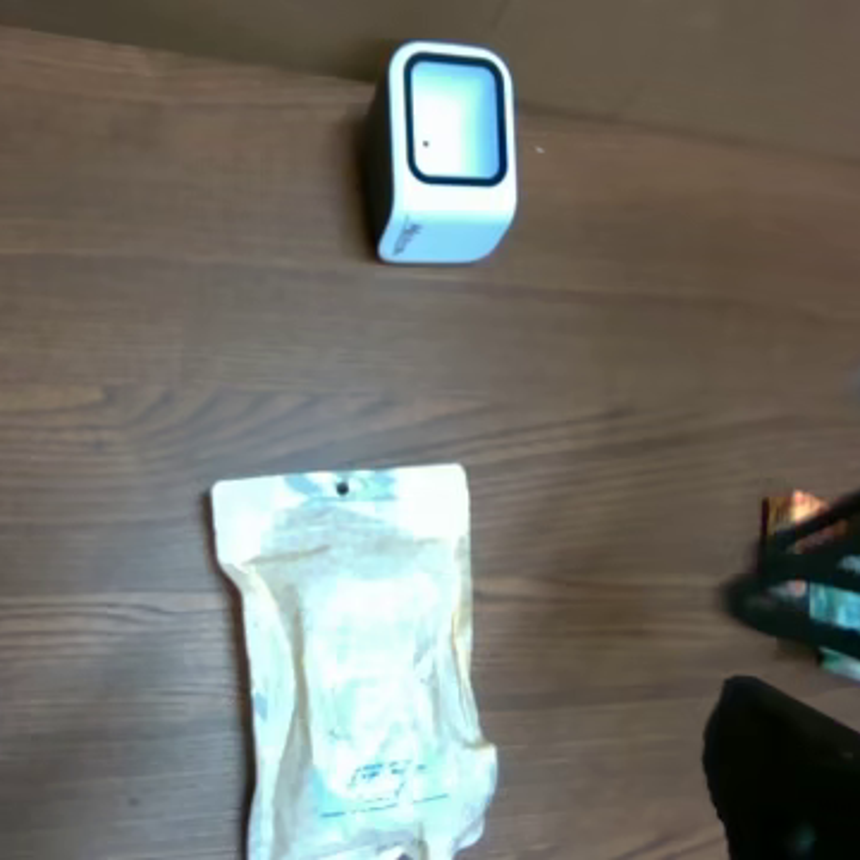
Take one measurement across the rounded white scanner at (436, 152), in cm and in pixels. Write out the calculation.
Real size ≈ 10.2 cm
Edge pixels: (364, 152), (514, 152)
Size in pixels = 514 - 364 = 150 px
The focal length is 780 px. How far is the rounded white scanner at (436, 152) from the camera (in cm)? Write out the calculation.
Distance = focal length × real size / size in pixels = 780 × 10.2 / 150 = 53.0 cm
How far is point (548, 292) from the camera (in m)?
0.583
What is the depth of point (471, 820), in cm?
43.8
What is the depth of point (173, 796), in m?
0.418
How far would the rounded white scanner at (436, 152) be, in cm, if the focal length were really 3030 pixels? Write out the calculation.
Distance = focal length × real size / size in pixels = 3030 × 10.2 / 150 = 206.0 cm
